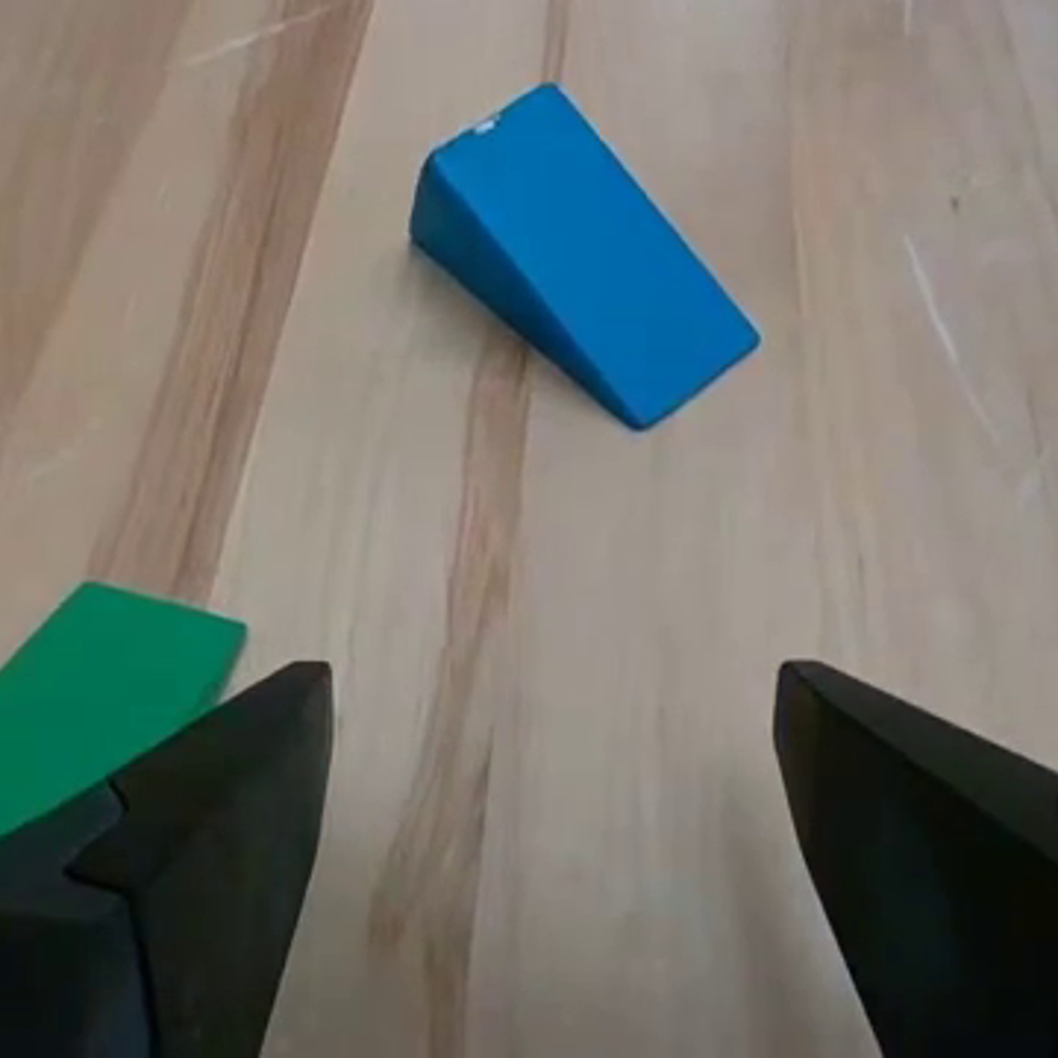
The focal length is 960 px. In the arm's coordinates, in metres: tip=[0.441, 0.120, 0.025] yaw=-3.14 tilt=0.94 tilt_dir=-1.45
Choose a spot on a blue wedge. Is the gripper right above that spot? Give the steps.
Blue wedge: at (577, 248)
Where the gripper would land: (569, 768)
Gap right in the image ~ 0.006 m
Gap up in the image ~ 0.081 m
Image right, in the arm's axes = (cos(yaw), sin(yaw)) = (cos(-3.14), sin(-3.14)) = (-1.000, -0.002)
Image up, in the arm's axes = (-sin(yaw), cos(yaw)) = (0.002, -1.000)
Move = gap right * image right + gap up * image up = 0.006 * (-1.000, -0.002) + 0.081 * (0.002, -1.000) = (-0.006, -0.081) m
Goal = tip + move = (0.441, 0.120) + (-0.006, -0.081) = (0.435, 0.039) m
Distance to move = sqrt((-0.006)**2 + (-0.081)**2) = 0.081 m
Lined up (within 0.02 m)? 0.081 >= 0.02, so no
